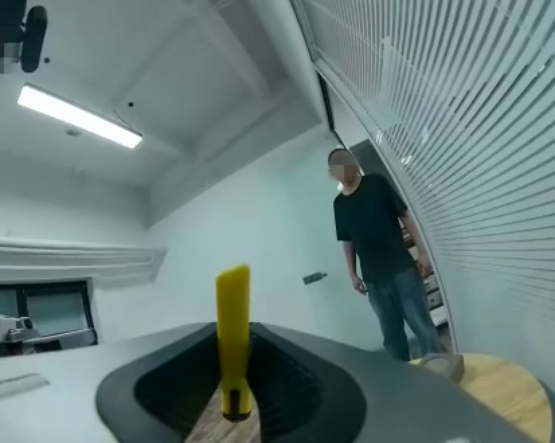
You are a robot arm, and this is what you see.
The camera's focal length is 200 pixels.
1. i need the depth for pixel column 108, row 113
5.1 feet
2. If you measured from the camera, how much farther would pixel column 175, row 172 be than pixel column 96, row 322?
3.7 feet
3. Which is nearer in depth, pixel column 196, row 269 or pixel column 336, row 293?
Pixel column 336, row 293
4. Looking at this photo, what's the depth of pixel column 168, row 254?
8.8 feet
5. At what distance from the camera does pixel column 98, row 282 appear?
6.5 feet
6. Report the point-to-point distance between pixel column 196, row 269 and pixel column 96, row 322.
5.2 feet
